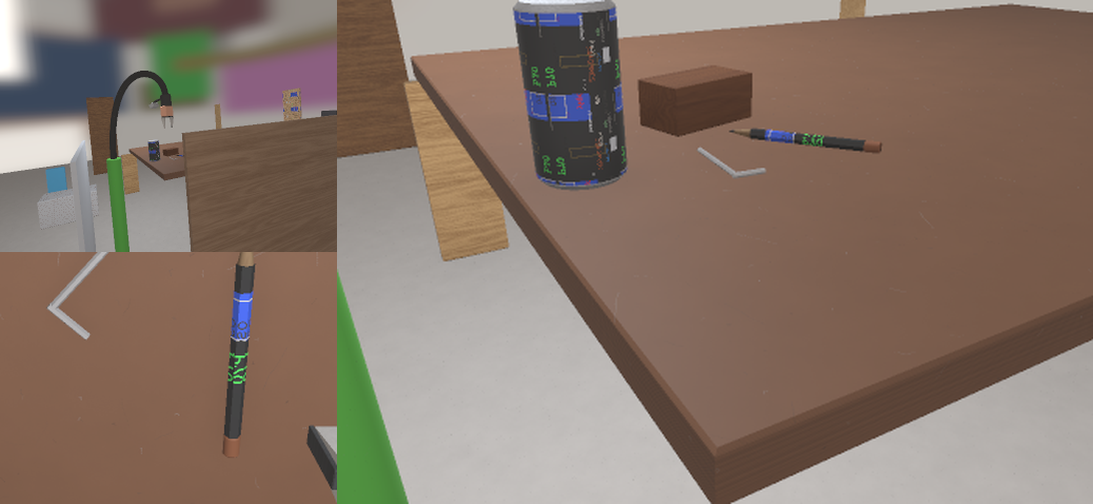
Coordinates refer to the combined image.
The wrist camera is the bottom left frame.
- Estimate how far the hex key at (x=88, y=270) lies from the pencil at (x=239, y=347) in the physical scene. Reply in plain English.
- Close to 8.5 cm.
- I'd like the distance from the camera to the hex key at (x=88, y=270). Reply in plain English.
- Depth: 32.7 cm.
- Estimate the real-world distance between the surface at (x=336, y=409) and the surface at (x=259, y=356). Reply in plain English.
- 5.6 cm or so.
- Estimate depth: the pencil at (x=239, y=347). Reply in plain English.
- It's about 34.6 cm away.
- Give me the depth of the surface at (x=259, y=356). Reply in plain English.
- It's roughly 35.9 cm from the lens.
- need distance the surface at (x=136, y=366) to the surface at (x=227, y=324)
Reply in plain English.
- About 5.2 cm, straight-line.
- Straight-line distance, the surface at (x=150, y=459) to the surface at (x=236, y=324)? Reply in plain English.
- Close to 9.6 cm.
- Depth of the surface at (x=227, y=324) from the viewer? Reply in plain English.
- It's roughly 34.9 cm from the lens.
